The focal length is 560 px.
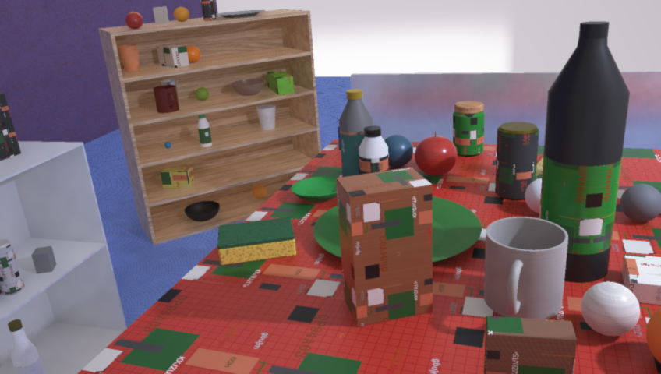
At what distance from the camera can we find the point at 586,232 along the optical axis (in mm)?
683

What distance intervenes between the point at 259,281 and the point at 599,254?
0.44 m

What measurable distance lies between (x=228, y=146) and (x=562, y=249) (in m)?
1.91

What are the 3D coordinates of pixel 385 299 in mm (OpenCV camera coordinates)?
(63, 130, 649)

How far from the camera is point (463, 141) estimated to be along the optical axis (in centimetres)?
117.2

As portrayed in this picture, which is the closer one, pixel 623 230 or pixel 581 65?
pixel 581 65

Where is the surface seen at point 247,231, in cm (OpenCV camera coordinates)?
(-12.4, 6.7, 84.0)

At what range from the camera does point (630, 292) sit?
591 mm

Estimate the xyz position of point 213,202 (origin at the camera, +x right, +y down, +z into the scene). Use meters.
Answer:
(-0.538, 0.073, 2.587)

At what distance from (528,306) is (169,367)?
0.40 meters

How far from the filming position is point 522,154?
92.5 centimetres

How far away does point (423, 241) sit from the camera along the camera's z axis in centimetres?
63.4

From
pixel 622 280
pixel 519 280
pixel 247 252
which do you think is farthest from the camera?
pixel 247 252

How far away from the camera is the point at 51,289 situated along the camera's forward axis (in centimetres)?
179.7

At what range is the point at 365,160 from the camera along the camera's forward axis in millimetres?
1003

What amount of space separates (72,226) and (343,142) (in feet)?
3.36

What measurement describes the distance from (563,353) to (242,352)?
33.1cm

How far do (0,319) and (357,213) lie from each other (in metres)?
1.11

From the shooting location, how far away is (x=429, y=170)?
42.15 inches

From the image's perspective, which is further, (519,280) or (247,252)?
(247,252)

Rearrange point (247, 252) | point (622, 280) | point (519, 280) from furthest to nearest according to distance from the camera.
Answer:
point (247, 252) > point (622, 280) > point (519, 280)

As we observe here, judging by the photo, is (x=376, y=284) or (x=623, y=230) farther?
(x=623, y=230)

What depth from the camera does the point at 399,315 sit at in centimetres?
66.1
